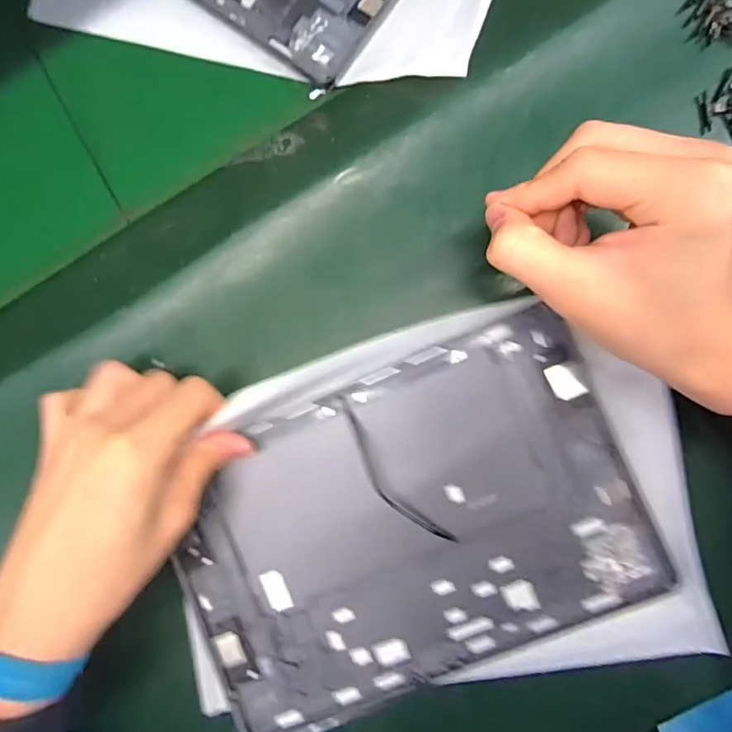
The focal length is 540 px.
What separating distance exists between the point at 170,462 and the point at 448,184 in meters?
0.210

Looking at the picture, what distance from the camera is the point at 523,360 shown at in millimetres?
302

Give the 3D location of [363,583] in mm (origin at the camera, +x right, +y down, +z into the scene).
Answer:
(-2, 124, 310)

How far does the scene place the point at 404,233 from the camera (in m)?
0.316

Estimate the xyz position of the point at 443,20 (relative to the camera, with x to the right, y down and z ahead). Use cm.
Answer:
(4.2, -19.0, 30.3)

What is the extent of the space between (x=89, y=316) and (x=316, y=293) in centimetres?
14.0

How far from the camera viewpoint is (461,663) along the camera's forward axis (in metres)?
0.299

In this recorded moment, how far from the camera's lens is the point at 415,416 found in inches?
12.25

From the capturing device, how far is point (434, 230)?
12.33 inches

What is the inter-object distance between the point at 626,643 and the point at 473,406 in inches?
6.01

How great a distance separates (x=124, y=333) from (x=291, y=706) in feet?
0.780

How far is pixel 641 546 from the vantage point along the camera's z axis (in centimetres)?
29.3

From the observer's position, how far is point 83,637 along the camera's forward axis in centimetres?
24.2

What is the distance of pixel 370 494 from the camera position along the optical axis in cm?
31.1

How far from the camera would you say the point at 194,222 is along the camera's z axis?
321 mm

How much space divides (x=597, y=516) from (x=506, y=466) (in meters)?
0.055

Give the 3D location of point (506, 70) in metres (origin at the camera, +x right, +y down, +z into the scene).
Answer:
(0.078, -0.165, 0.306)

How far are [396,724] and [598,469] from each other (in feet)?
0.718
